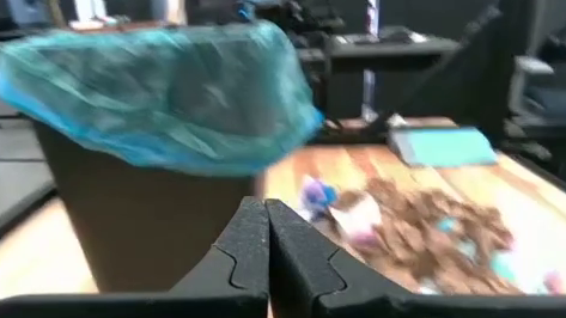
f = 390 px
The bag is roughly 3.4 inches across.
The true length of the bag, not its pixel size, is 7.8 inches.
